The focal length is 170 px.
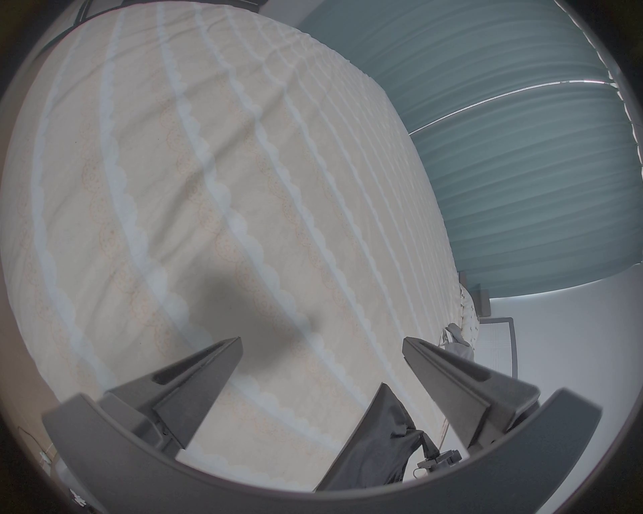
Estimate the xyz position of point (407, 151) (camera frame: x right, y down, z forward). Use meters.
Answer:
(0.387, -0.478, 0.659)

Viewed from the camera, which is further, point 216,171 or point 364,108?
point 364,108

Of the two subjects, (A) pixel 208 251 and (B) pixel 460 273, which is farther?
(B) pixel 460 273

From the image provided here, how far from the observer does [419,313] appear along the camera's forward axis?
399 millimetres

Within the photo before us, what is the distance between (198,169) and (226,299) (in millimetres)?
111

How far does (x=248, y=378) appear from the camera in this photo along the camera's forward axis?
12.1 centimetres

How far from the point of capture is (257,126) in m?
0.162

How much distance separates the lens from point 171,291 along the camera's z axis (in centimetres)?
9.7

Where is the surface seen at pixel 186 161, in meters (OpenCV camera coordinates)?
(-0.113, -0.080, 0.111)

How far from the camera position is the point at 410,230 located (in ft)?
1.423

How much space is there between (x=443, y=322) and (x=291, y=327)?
730mm

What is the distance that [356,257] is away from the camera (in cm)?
24.6

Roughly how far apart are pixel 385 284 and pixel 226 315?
25.2cm

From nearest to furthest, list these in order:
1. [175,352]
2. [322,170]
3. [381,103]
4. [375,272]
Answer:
1. [175,352]
2. [322,170]
3. [375,272]
4. [381,103]

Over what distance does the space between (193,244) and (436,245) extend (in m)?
0.824

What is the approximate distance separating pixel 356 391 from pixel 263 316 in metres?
0.181

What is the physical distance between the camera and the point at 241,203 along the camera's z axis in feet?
0.473

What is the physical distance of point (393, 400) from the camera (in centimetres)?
24.1

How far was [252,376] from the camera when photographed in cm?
12.3

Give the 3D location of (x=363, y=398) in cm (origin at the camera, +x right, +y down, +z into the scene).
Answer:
(6.4, 21.2, 21.3)

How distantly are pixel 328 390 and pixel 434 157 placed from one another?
1.588 m

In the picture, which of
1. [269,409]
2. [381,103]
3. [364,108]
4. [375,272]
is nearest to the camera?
[269,409]

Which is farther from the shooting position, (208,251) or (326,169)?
(326,169)
